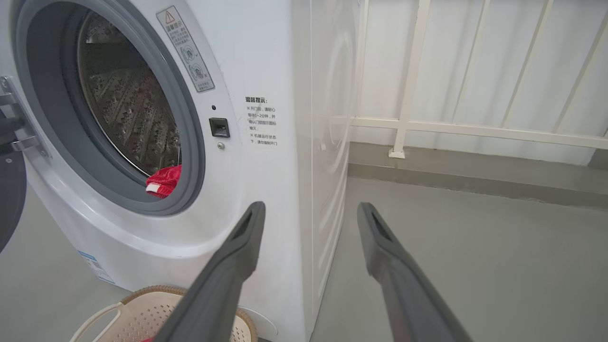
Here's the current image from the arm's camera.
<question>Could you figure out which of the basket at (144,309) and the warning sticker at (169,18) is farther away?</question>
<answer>basket</answer>
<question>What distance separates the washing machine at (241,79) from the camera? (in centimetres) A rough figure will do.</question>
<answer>22</answer>
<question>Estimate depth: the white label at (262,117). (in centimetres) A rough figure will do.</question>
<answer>23</answer>
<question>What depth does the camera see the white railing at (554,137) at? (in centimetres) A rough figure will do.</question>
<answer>94</answer>
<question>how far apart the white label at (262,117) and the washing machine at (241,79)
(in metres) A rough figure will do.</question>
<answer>0.04</answer>
